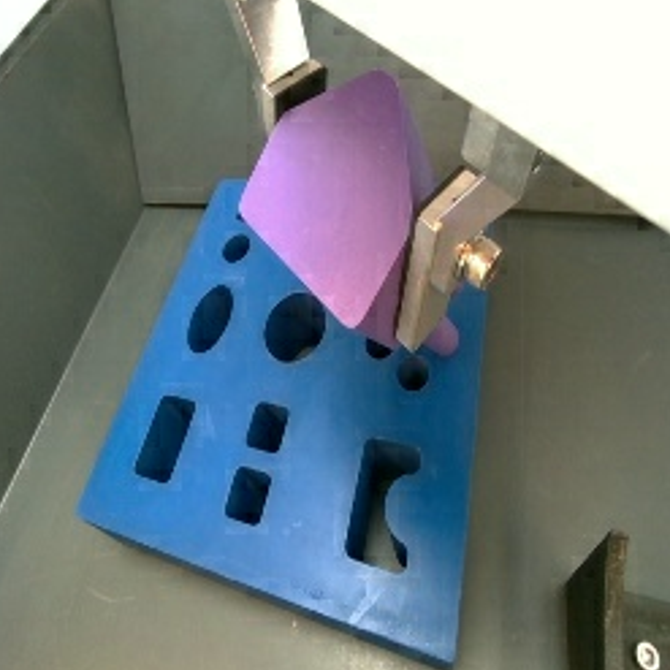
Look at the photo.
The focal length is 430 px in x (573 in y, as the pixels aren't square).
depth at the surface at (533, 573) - 23.9 cm
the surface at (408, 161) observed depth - 12.5 cm
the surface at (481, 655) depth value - 22.7 cm
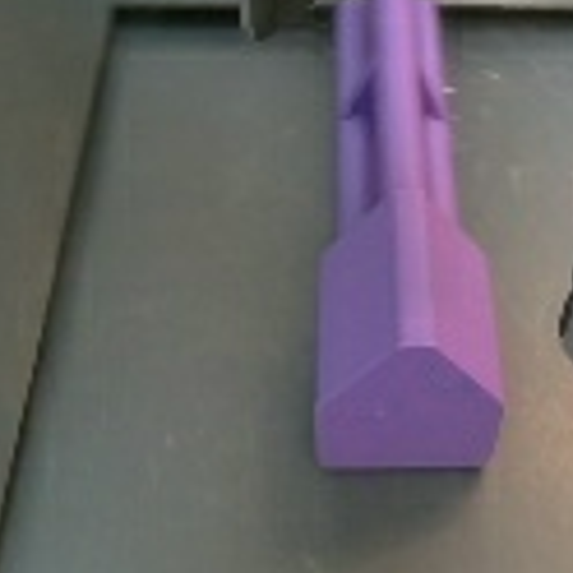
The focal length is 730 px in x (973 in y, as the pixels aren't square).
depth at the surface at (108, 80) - 30.0 cm
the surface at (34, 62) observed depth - 26.6 cm
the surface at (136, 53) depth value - 30.6 cm
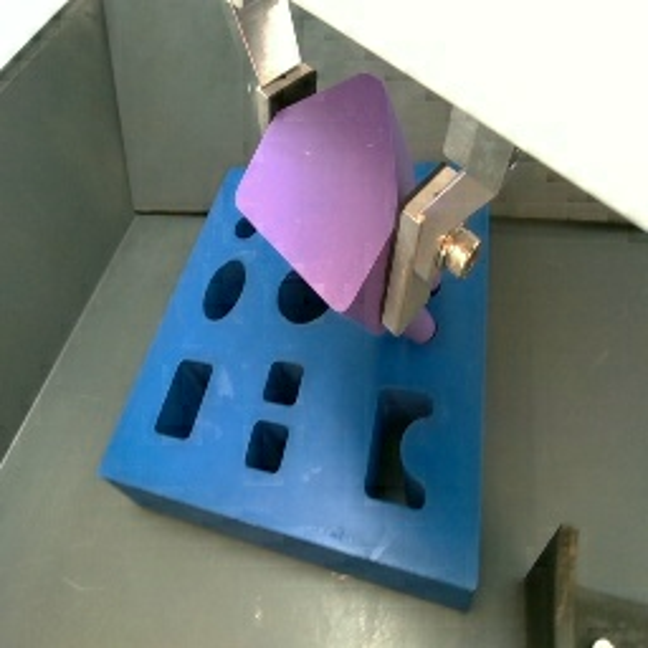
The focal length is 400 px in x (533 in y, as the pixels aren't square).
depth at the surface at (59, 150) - 39.3 cm
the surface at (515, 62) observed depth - 6.5 cm
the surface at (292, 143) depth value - 13.6 cm
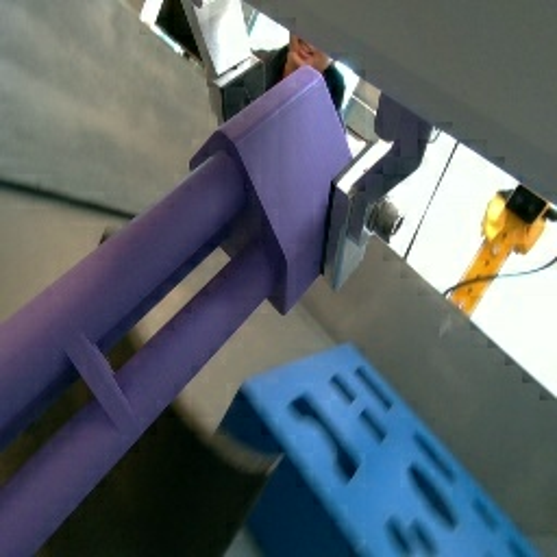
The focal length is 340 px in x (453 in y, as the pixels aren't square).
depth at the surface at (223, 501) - 13.3 cm
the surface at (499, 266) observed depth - 52.0 cm
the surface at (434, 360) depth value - 49.0 cm
